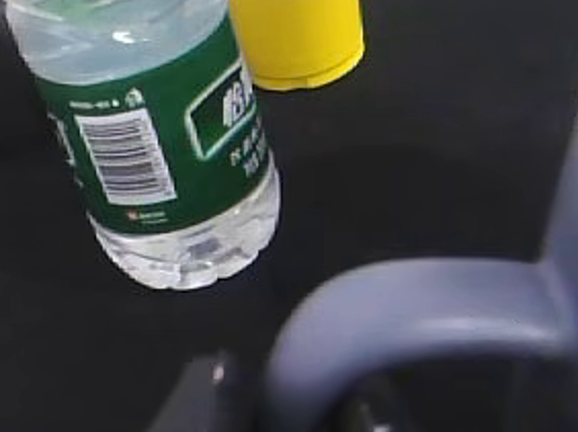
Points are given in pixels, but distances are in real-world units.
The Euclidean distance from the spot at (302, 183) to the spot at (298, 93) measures 57 millimetres.
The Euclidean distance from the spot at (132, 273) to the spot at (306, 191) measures 63 millimetres.
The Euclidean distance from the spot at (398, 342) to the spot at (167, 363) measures 190 millimetres.
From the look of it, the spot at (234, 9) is 358 millimetres from the camera.
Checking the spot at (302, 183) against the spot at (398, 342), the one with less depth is the spot at (398, 342).
